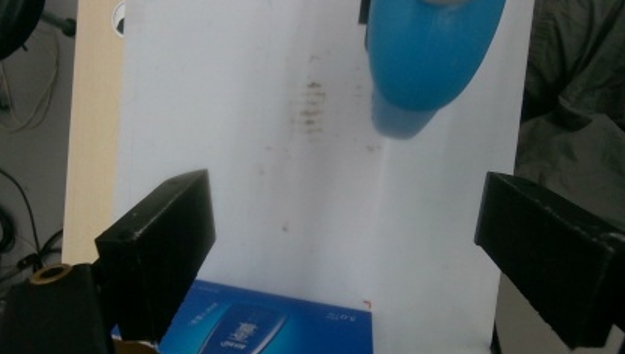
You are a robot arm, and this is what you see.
**Say the depth of the surface at (369,283).
Options: 394 mm | 264 mm**
394 mm

**Say the depth of the surface at (538,38).
Options: 875 mm | 462 mm**
462 mm

**Say the depth of the surface at (12,256).
Options: 723 mm | 1263 mm**
1263 mm

**Say the depth of the surface at (386,273).
Options: 190 mm | 391 mm**
391 mm

**Say the depth of the surface at (231,225).
Options: 912 mm | 192 mm | 419 mm**
419 mm

